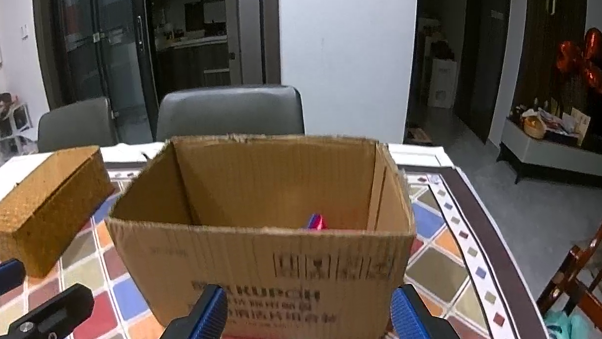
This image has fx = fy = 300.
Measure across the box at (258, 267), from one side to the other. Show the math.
Real size ≈ 20.2 cm
Opposite edges: (256, 338), (264, 136)
Size in pixels = √((264 − 256)² + (338 − 136)²) = 202 px
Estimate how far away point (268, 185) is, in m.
0.336
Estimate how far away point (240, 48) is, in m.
1.408
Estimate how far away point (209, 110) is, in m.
0.678
